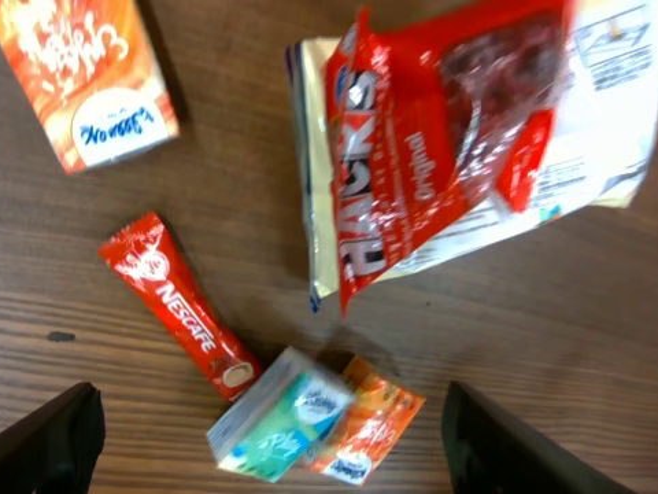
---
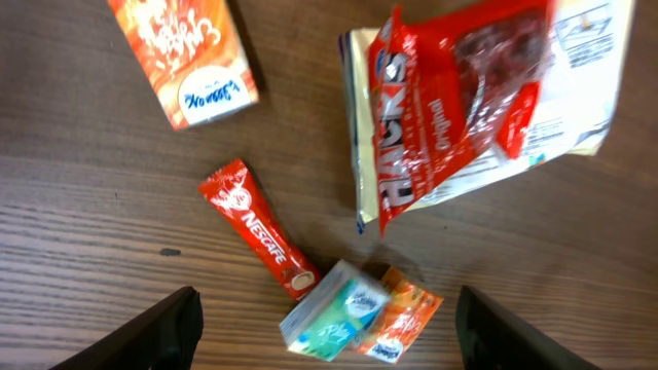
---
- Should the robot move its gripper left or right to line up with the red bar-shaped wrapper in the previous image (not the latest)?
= left
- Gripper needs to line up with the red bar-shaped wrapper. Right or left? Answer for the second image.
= left
